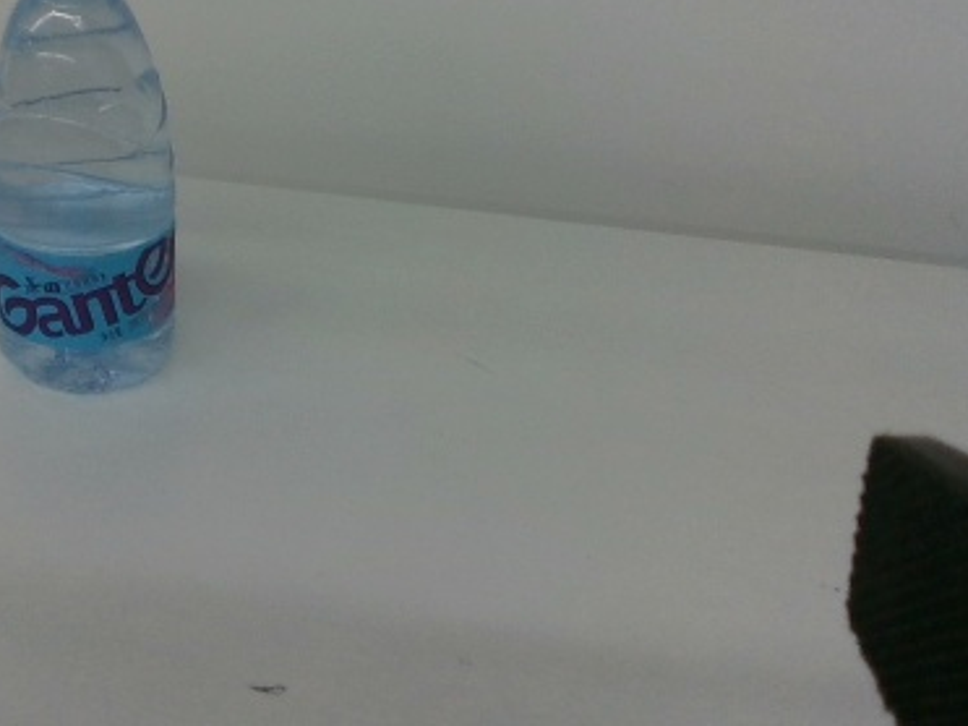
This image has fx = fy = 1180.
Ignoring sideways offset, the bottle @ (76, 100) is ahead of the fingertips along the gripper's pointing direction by 27 cm.
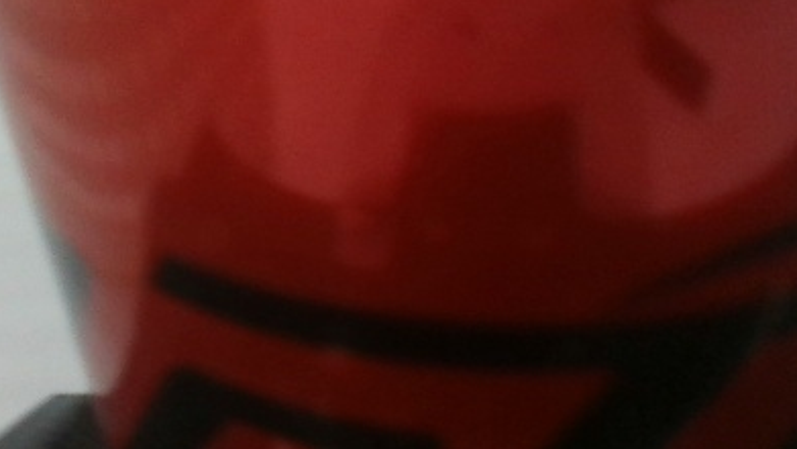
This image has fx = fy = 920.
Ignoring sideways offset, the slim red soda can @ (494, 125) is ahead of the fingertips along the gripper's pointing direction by 10 cm.
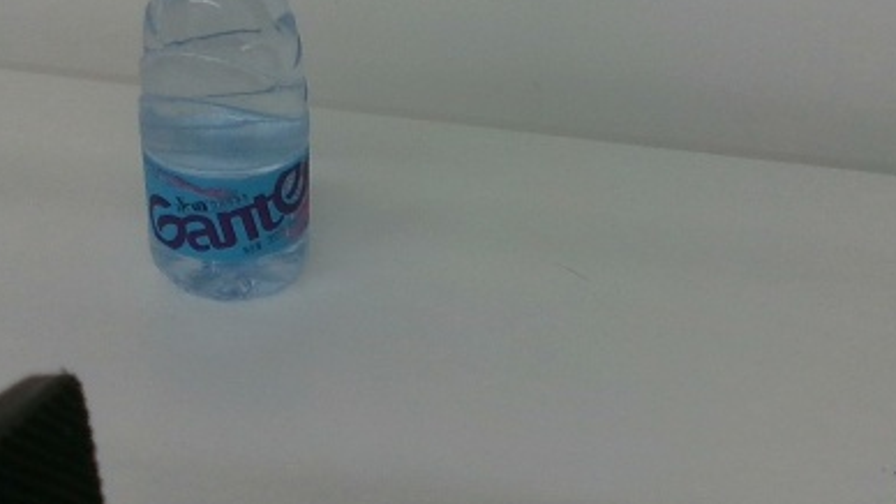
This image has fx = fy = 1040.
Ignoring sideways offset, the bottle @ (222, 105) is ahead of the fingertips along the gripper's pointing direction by 27 cm.
